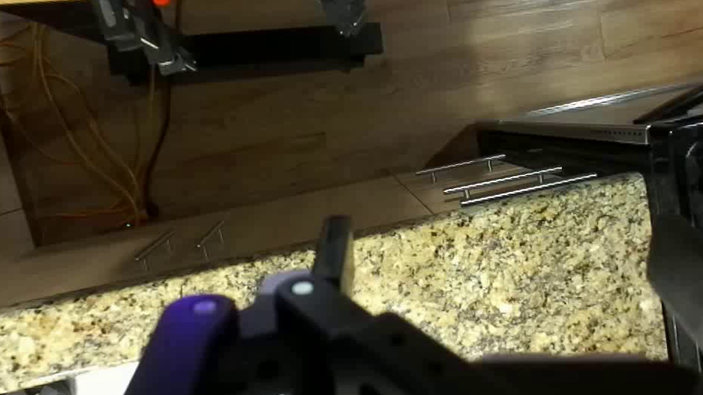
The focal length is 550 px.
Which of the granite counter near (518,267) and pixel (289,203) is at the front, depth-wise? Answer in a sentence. From the camera's viewpoint, the closer of the granite counter near (518,267) and pixel (289,203) is the granite counter near (518,267).
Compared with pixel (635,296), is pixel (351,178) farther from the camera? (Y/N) Y.
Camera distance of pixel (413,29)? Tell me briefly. In camera coordinates, pixel (413,29) has a depth of 1.44 m.
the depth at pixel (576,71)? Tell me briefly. The camera sees pixel (576,71) at a depth of 1.47 m.
